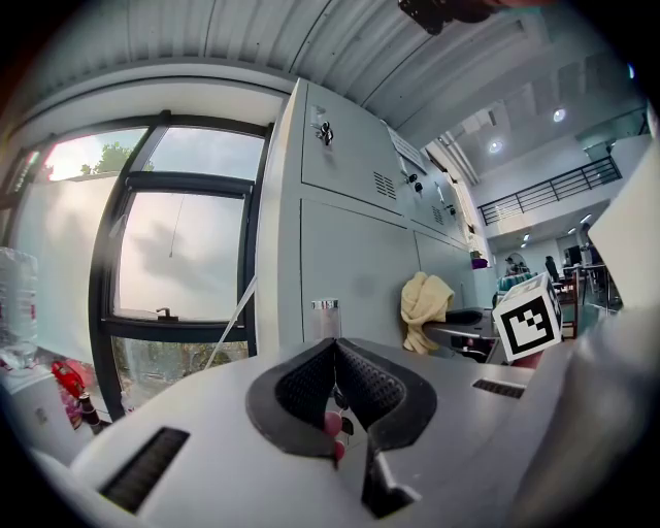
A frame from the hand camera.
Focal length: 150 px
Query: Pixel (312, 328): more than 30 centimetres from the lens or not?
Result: no
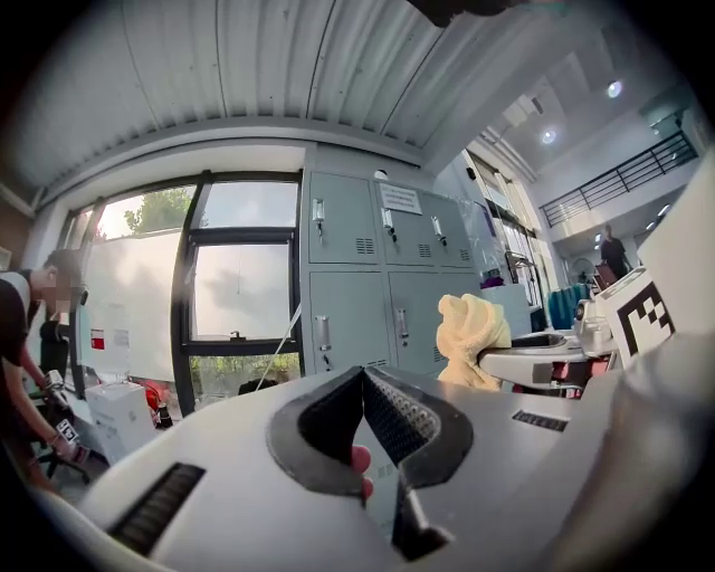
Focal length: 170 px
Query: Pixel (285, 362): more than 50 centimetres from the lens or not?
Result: yes
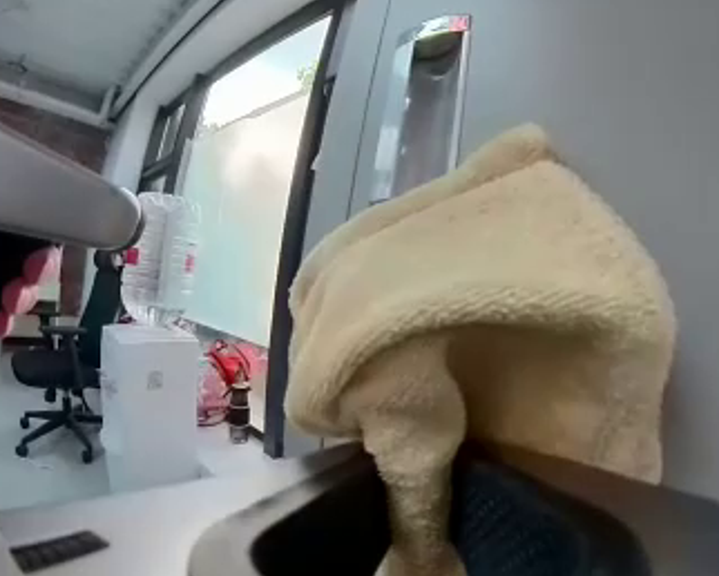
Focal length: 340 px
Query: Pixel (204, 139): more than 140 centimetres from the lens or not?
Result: yes
